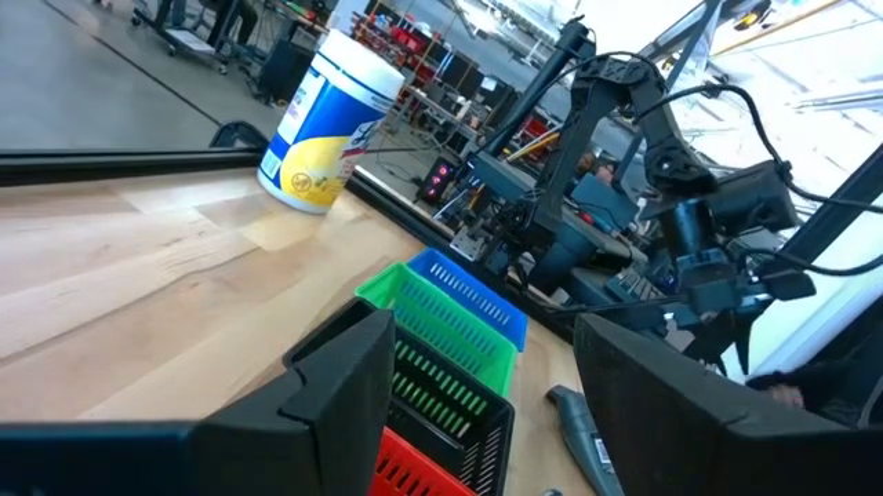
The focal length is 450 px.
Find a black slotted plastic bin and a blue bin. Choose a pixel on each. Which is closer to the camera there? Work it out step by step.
Black slotted plastic bin: pixel (451, 418), depth ~ 38.1 cm
Blue bin: pixel (431, 263), depth ~ 56.9 cm
Comparison: 38.1 < 56.9
Answer: black slotted plastic bin
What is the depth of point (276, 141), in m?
0.598
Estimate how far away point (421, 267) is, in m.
0.550
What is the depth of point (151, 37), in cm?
350.6
